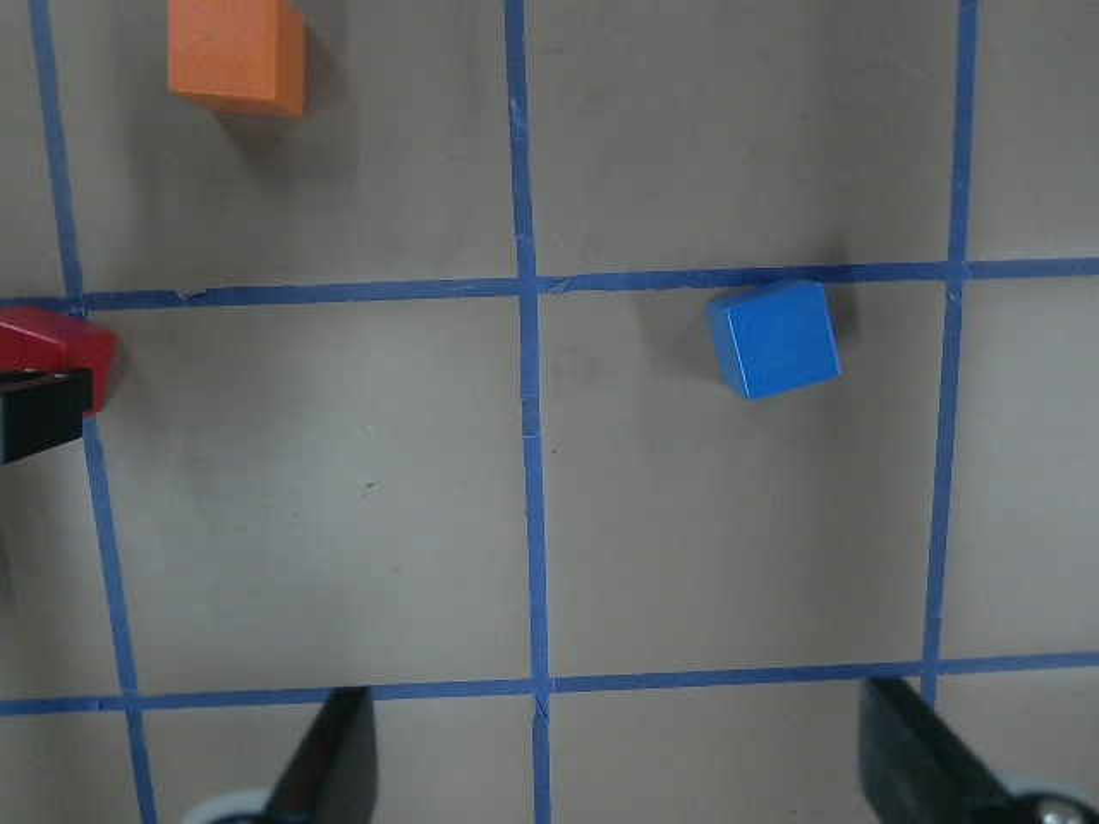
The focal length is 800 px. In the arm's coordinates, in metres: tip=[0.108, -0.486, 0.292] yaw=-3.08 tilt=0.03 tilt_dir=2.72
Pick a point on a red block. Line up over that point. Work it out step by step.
Red block: at (43, 342)
Spot straight below the gripper: (562, 449)
Error right in the picture: about -0.254 m
Error up in the picture: about 0.070 m
Picture right, in the arm's axes = (cos(yaw), sin(yaw)) = (cos(-3.08), sin(-3.08)) = (-0.998, -0.062)
Picture up, in the arm's axes = (-sin(yaw), cos(yaw)) = (0.062, -0.998)
Move = error right * picture right + error up * picture up = -0.254 * (-0.998, -0.062) + 0.070 * (0.062, -0.998) = (0.258, -0.054) m
New position = tip + move = (0.108, -0.486) + (0.258, -0.054) = (0.366, -0.540) m
Distance to move = sqrt(0.258^2 + (-0.054)^2) = 0.264 m
Already lined up (within 0.02 m)? 0.264 >= 0.02, so no
